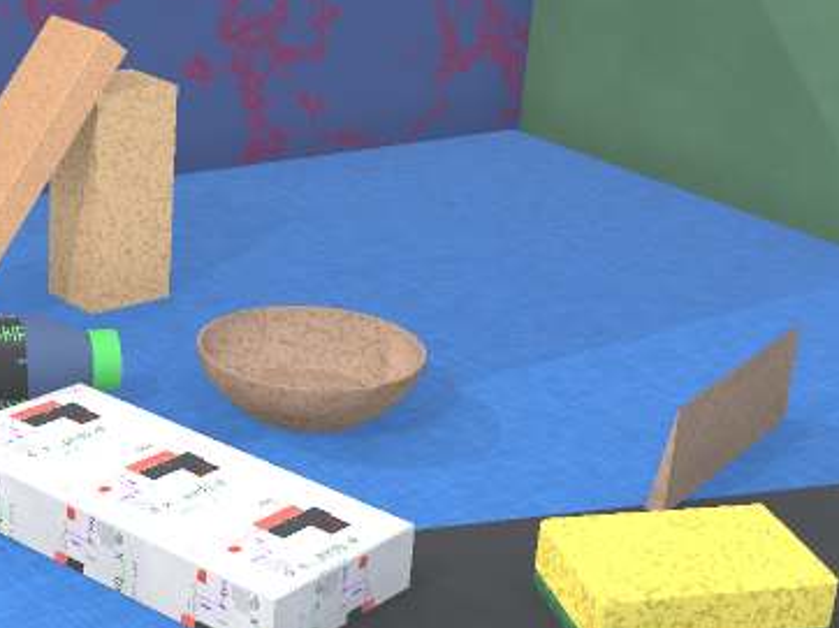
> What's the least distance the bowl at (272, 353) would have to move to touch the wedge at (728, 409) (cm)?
13 centimeters
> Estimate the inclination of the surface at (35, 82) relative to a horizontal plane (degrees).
53°
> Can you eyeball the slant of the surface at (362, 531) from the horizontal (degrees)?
0°
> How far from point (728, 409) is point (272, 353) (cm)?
24 centimeters
